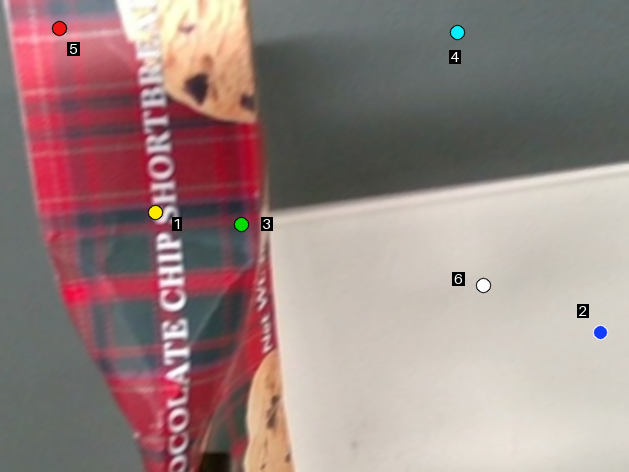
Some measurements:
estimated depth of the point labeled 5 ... 0.112m
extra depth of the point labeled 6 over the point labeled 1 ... 0.213m
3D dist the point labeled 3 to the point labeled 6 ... 0.231m
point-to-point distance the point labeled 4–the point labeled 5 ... 0.212m
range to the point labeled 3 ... 0.119m
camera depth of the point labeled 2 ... 0.341m
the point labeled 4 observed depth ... 0.291m
